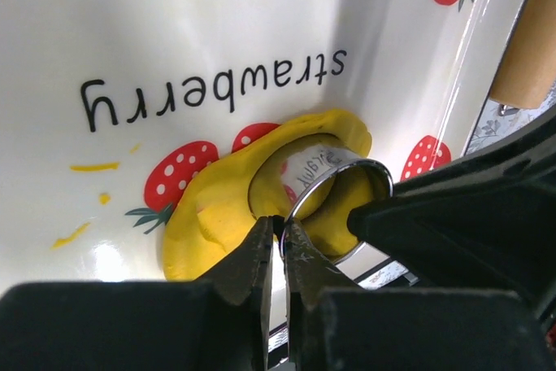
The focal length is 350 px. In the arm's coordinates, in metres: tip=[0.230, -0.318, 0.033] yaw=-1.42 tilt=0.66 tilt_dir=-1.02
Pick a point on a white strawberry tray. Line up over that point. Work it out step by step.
White strawberry tray: at (99, 73)
Spot straight below the gripper: (258, 205)
Gap right in the picture: about -0.047 m
Gap up in the picture: about 0.069 m
Picture right, in the arm's axes = (cos(yaw), sin(yaw)) = (cos(-1.42), sin(-1.42)) = (0.150, -0.989)
Picture up, in the arm's axes = (-sin(yaw), cos(yaw)) = (0.989, 0.150)
Move = gap right * picture right + gap up * picture up = -0.047 * (0.150, -0.989) + 0.069 * (0.989, 0.150) = (0.061, 0.057) m
Goal = tip + move = (0.230, -0.318) + (0.061, 0.057) = (0.291, -0.261) m
Length of the move = sqrt(0.061^2 + 0.057^2) = 0.083 m
Lined up before moving (within 0.02 m)? 0.083 >= 0.02, so no
